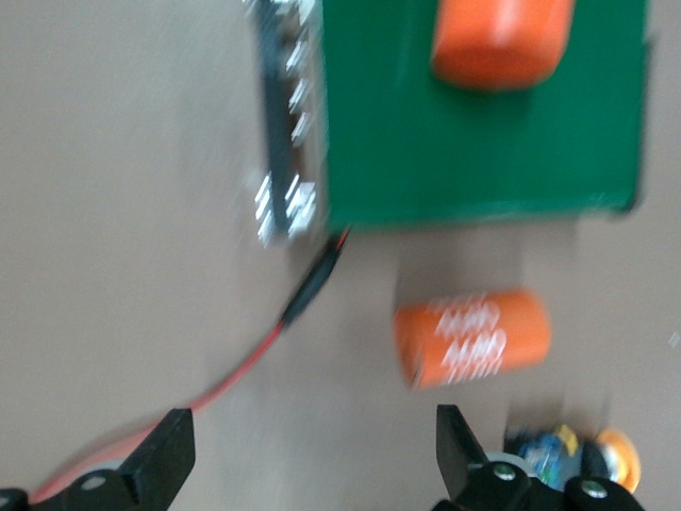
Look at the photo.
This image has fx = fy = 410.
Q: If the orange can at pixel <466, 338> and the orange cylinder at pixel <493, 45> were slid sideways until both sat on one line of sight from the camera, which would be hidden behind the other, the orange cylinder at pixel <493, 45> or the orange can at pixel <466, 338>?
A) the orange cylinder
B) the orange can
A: B
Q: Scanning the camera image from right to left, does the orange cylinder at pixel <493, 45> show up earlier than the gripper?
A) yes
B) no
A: A
